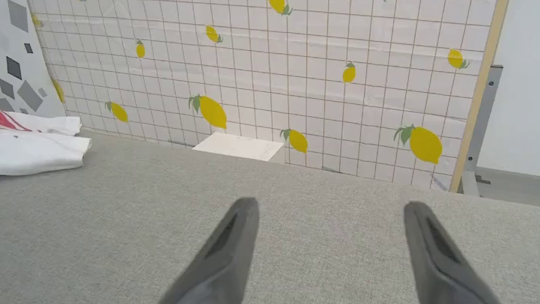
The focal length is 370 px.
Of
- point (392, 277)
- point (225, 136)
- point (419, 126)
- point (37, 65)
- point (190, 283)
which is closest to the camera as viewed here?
point (190, 283)

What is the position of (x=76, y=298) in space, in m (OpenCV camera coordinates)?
(-0.143, 0.109, 0.283)

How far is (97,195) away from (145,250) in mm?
117

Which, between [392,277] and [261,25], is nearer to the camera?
[392,277]

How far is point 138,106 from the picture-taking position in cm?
118.4

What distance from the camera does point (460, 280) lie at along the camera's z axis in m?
0.072

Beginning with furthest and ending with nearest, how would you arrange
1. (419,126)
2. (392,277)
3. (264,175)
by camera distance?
(419,126) → (264,175) → (392,277)

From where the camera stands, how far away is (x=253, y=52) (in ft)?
3.126

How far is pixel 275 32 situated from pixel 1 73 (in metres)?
1.026

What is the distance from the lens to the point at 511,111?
3.008ft

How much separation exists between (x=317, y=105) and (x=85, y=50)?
718 mm

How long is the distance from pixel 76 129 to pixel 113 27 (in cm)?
58.4

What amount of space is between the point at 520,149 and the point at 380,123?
0.432m

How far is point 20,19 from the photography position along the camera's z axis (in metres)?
1.207

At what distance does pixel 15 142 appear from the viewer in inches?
17.81

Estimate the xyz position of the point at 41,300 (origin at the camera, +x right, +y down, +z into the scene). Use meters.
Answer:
(-0.168, 0.110, 0.283)

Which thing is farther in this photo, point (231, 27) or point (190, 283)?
point (231, 27)

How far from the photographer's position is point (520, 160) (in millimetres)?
957

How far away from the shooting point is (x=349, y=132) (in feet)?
3.071

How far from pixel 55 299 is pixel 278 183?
0.762 feet

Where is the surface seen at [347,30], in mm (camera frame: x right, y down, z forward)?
(177, -275, 834)

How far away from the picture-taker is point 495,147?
0.971m

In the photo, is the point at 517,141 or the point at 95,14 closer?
the point at 517,141
